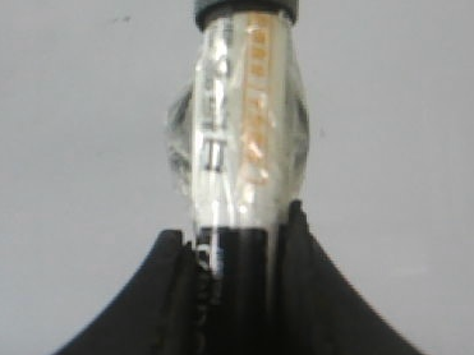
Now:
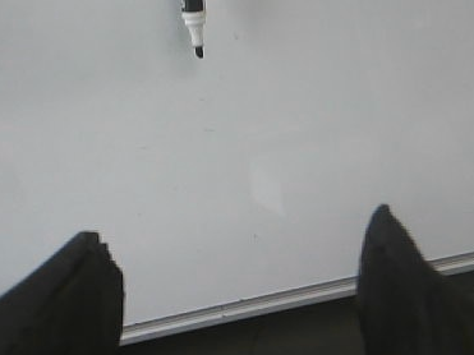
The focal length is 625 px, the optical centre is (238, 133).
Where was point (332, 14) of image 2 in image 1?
[465, 124]
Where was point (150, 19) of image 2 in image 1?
hidden
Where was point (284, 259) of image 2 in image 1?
out of view
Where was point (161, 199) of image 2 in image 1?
hidden
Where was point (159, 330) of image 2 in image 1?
out of view
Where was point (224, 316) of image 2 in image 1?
out of view
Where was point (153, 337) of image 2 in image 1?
out of view
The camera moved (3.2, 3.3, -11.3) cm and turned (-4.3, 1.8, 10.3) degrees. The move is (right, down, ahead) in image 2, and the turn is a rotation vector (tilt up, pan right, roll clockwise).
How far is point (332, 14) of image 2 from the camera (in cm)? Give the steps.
In image 1: (465, 124)
Lens distortion: small
Corrected for the turn = (465, 124) rotated by (4.3, -1.8, -10.3) degrees = (435, 39)
Disparity in x = 435 − 332 = 103 px
Pixels from centre = 435 − 238 = 197 px
Depth = (focal length × move right − pixels from centre × move ahead) / disparity = (625 × 3.2 − 197 × (-11.3)) / 103 = (2000 − (-2226.1)) / 103 = 4226.1 / 103 = 41.0 cm
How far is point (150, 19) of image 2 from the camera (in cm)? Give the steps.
In image 1: hidden, so can't triangulate
Depth by eye ≈ 39.8 cm
